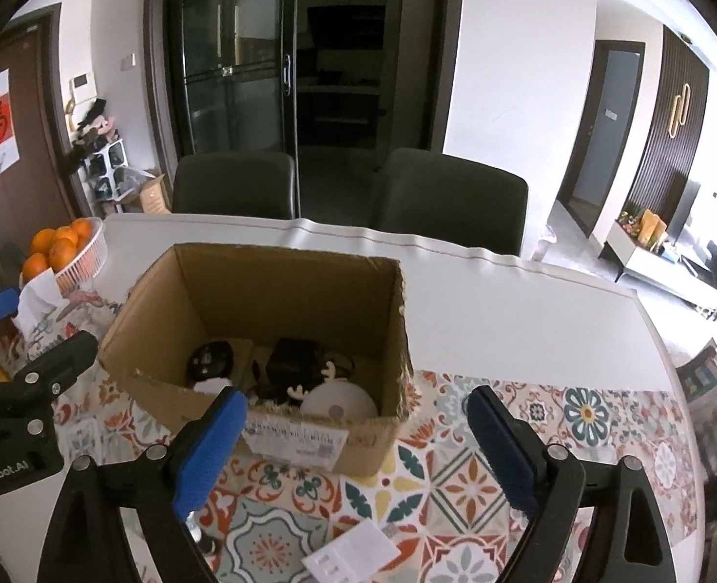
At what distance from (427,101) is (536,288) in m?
1.162

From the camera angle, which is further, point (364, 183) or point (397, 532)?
point (364, 183)

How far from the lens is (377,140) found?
57.52 inches

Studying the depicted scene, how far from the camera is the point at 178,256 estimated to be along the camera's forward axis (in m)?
0.275

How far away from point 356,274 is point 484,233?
537 millimetres

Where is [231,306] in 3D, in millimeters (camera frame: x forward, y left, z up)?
(318, 143, -16)

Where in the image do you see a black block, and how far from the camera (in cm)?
(293, 361), 31.4 cm

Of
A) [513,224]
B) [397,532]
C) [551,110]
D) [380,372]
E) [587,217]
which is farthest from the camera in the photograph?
[587,217]

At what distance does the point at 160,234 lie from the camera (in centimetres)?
56.3

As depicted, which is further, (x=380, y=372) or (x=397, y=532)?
(x=380, y=372)

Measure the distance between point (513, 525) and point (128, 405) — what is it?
1.553 ft

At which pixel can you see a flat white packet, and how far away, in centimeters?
(352, 556), 18.5 centimeters

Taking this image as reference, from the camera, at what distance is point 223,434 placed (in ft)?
0.286

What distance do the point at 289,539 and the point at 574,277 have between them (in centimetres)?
67.0

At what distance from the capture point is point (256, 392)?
28.9 cm

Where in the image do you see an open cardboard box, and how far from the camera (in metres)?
(166,307), 0.266 metres

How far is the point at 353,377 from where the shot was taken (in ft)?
1.073

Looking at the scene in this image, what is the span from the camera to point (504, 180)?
0.640 m

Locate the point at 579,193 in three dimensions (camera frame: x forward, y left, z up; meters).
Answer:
(2.738, -2.623, 1.200)

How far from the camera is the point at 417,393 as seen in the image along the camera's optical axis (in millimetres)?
332

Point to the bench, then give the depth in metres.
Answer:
(522,303), 0.456 metres
